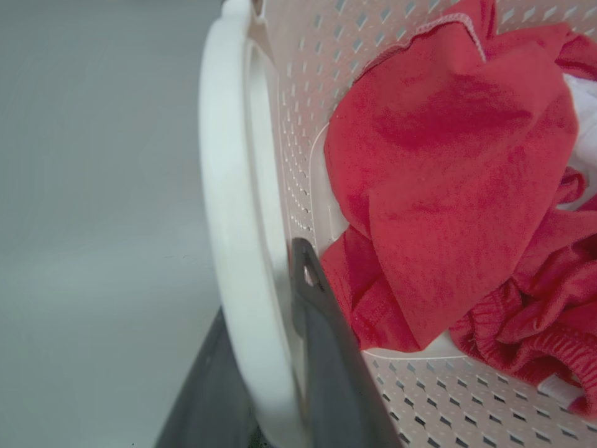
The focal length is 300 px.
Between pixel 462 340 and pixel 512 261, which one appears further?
pixel 462 340

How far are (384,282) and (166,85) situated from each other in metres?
0.34

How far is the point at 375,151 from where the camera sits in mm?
187

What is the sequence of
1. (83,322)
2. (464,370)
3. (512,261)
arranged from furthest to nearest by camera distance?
(83,322)
(464,370)
(512,261)

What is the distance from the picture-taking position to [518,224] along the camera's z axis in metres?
0.16

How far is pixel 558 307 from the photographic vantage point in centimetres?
16.7

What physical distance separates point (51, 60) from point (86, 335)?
34.3 centimetres

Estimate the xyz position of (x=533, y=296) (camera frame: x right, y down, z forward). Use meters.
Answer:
(0.139, 0.043, 0.183)

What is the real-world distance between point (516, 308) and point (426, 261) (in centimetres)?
7.3

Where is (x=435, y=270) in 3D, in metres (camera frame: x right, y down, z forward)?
(0.073, 0.025, 0.164)

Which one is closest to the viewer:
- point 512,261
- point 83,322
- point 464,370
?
point 512,261

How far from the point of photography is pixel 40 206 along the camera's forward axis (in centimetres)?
34.2

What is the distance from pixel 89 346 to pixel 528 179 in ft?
1.35

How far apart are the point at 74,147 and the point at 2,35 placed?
0.19 m

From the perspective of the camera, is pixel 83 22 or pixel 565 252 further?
pixel 83 22

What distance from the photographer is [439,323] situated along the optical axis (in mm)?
169

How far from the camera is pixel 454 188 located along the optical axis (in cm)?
15.9

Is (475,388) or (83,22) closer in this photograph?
(475,388)

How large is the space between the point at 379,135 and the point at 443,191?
0.169 feet

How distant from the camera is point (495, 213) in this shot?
157mm

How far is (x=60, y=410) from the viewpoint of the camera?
0.29 m

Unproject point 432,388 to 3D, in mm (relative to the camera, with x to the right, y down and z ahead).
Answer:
(81, 99, 181)

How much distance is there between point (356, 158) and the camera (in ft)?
0.63
